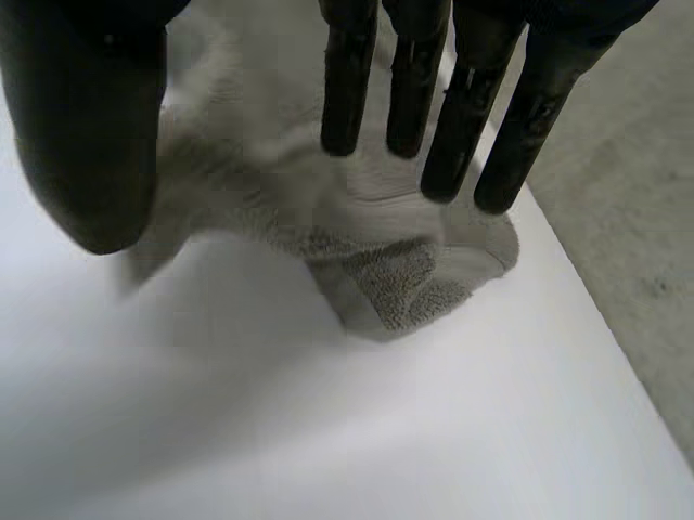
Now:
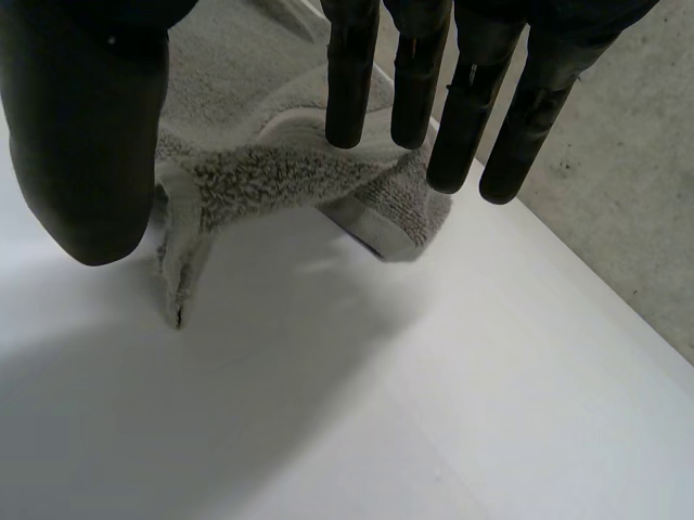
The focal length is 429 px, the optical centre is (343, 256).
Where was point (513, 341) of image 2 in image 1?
[484, 460]
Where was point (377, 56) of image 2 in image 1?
[493, 114]
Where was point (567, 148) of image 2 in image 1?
[668, 267]
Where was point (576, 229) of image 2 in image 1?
[651, 358]
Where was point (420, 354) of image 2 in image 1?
[364, 436]
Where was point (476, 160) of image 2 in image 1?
[560, 248]
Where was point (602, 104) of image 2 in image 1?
out of view
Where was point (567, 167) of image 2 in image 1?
[662, 287]
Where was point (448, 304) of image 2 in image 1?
[426, 395]
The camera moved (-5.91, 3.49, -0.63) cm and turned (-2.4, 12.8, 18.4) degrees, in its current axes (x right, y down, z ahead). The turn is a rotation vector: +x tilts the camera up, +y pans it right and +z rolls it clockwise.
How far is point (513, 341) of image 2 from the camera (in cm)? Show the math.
In image 1: (484, 460)
Lens distortion: small
Corrected for the turn = (484, 460) rotated by (2.4, -12.8, -18.4) degrees = (433, 391)
Parallax in x = 433 − 513 = -80 px
Pixels from centre = 433 − 343 = 90 px
Depth = (focal length × move right − pixels from centre × move ahead) / parallax = (429 × (-5.91) − 90 × (-0.63)) / (-80) = (-2535.39 − (-56.7)) / (-80) = -2478.69 / (-80) = 31.0 cm
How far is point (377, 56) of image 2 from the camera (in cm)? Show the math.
In image 1: (493, 114)
Lens distortion: small
Corrected for the turn = (493, 114) rotated by (2.4, -12.8, -18.4) degrees = (342, 76)
Parallax in x = 342 − 377 = -35 px
Pixels from centre = 342 − 343 = -1 px
Depth = (focal length × move right − pixels from centre × move ahead) / parallax = (429 × (-5.91) − (-1) × (-0.63)) / (-35) = (-2535.39 − 0.63) / (-35) = -2536.02 / (-35) = 72.5 cm
